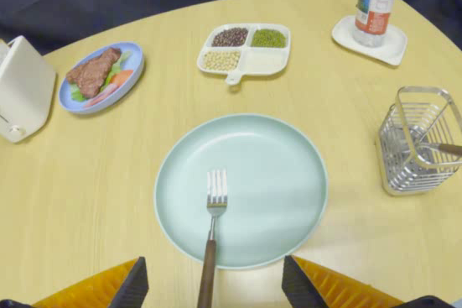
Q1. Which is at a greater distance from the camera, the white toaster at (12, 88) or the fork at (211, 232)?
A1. the white toaster

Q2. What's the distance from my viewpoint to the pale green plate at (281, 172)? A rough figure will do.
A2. about 31 centimetres

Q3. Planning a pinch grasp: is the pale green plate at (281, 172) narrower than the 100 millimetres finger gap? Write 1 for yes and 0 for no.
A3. 0

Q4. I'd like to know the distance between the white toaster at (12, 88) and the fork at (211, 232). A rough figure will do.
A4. about 44 centimetres

